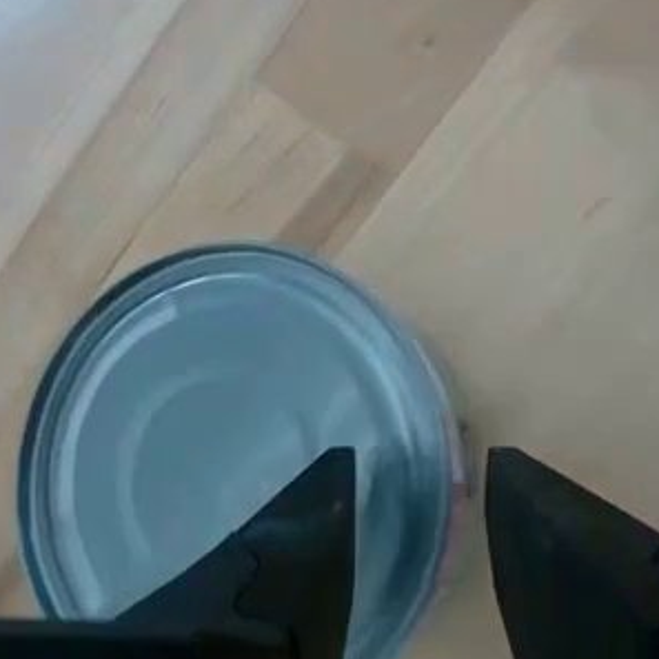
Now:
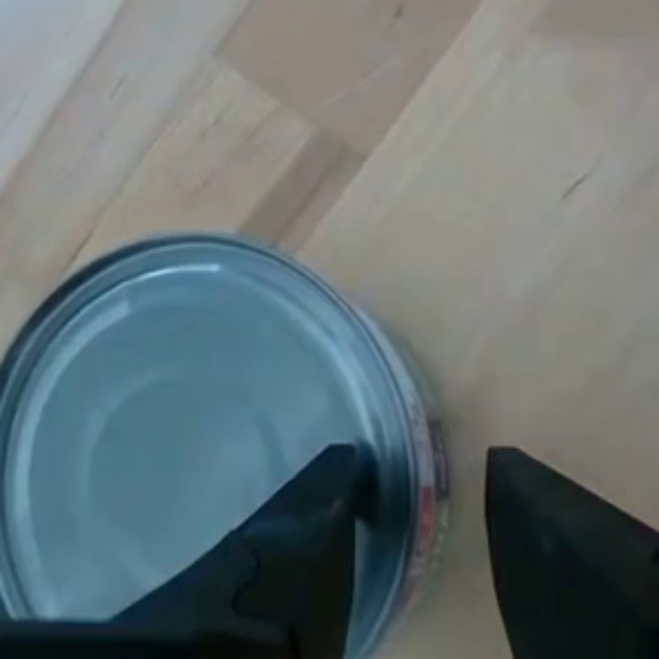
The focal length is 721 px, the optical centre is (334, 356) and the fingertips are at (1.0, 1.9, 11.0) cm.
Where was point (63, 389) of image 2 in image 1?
[108, 389]
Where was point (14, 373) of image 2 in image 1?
[60, 374]
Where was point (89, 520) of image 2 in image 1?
[132, 514]
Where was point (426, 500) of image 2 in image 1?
[456, 501]
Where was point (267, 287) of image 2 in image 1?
[305, 292]
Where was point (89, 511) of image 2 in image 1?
[132, 505]
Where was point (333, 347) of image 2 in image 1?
[370, 350]
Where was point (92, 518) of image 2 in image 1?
[134, 512]
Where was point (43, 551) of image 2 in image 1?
[90, 542]
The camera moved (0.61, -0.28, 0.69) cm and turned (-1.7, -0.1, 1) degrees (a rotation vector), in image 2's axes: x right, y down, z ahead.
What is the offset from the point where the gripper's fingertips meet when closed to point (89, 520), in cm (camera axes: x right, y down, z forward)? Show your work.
Match in image 1: (132, 514)
Lens distortion: small
Without the rotation = (132, 514) rotated by (1.7, 0.1, -1) degrees = (137, 495)
Parallax in x = 137 - 89 = 48 px
Pixels from centre = 137 - 334 = -197 px
Depth = (focal length * move right - pixels from centre * move ahead) / parallax = (721 * 0.61 - (-197) * 0.69) / 48 = (439.81 - (-135.93)) / 48 = 575.74 / 48 = 12.0 cm
Right of the camera = (x - centre x) * depth / focal length = (89 - 334) * 12.0 / 721 = -4.1 cm
Down from the camera = (y - centre y) * depth / focal length = (520 - 356) * 12.0 / 721 = 2.7 cm
From the fingertips = (right, down, depth) - fingertips = (-4.1, 2.7, 12.0) - (1.0, 1.9, 11.0) = (-5.1, 0.8, 1.0) cm
Between the fingers? no
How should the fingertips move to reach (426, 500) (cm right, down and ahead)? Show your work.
Match in image 1: (456, 501)
Lens distortion: small
Without the rotation = (456, 501) rotated by (1.7, 0.1, -1) degrees = (459, 477)
Parallax in x = 459 - 426 = 33 px
Pixels from centre = 459 - 334 = 125 px
Depth = (focal length * move right - pixels from centre * move ahead) / parallax = (721 * 0.61 - 125 * 0.69) / 33 = (439.81 - 86.25) / 33 = 353.56 / 33 = 10.7 cm
Right of the camera = (x - centre x) * depth / focal length = (426 - 334) * 10.7 / 721 = 1.4 cm
Down from the camera = (y - centre y) * depth / focal length = (500 - 356) * 10.7 / 721 = 2.1 cm
From the fingertips = (right, down, depth) - fingertips = (1.4, 2.1, 10.7) - (1.0, 1.9, 11.0) = (0.4, 0.2, -0.3) cm
Between the fingers? yes
